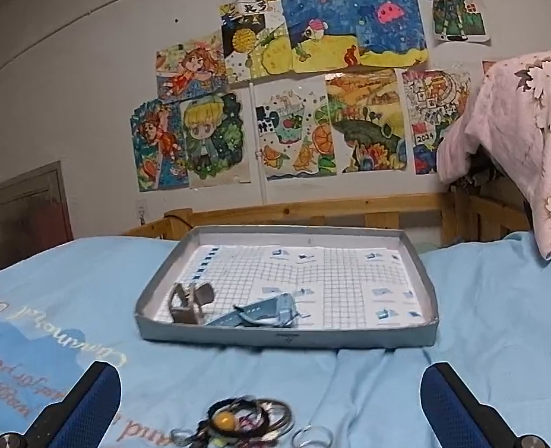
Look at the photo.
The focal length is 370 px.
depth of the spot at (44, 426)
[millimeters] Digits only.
61

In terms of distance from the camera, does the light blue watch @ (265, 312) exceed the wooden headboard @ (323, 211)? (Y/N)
N

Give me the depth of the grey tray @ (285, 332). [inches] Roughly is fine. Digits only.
14

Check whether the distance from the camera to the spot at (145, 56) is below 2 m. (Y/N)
Y

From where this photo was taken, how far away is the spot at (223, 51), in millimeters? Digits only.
1292

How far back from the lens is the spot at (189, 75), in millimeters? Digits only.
1339

